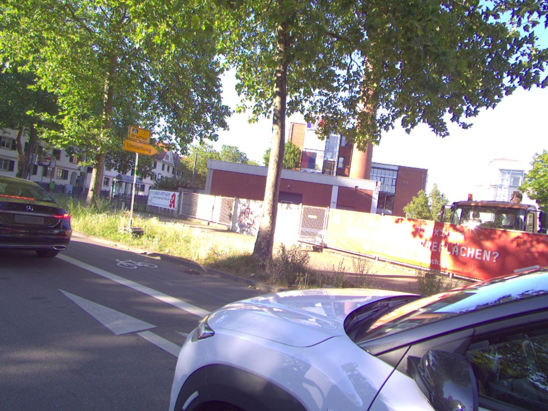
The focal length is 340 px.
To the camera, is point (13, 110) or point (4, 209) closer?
point (4, 209)

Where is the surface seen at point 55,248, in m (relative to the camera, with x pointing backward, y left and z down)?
(-6.23, 3.93, 0.75)

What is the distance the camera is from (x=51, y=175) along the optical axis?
186ft

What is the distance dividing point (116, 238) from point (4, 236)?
4983 millimetres

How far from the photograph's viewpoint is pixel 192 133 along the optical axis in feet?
65.0

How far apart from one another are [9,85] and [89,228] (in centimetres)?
2396

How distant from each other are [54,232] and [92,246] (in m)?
3.34

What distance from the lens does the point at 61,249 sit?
631 centimetres

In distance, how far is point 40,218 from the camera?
5984 millimetres

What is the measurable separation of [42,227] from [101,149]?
37.4 ft

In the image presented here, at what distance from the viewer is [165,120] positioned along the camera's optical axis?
19.6 meters

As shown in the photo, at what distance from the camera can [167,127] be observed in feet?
66.6

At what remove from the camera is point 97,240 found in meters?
10.4

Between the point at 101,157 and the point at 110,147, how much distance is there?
0.62 m

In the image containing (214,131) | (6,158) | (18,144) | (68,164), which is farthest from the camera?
(68,164)

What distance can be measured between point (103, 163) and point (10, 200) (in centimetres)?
1139

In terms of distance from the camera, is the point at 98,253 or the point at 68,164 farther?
the point at 68,164

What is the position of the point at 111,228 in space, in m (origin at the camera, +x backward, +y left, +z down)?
(-11.97, 5.68, 0.77)

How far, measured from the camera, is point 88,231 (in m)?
11.3

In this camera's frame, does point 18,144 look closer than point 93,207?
No

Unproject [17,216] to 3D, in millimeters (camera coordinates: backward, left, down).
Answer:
(-5725, 4207, 176)

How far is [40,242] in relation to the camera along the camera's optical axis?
5916 millimetres

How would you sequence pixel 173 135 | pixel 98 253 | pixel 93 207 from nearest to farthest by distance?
1. pixel 98 253
2. pixel 93 207
3. pixel 173 135
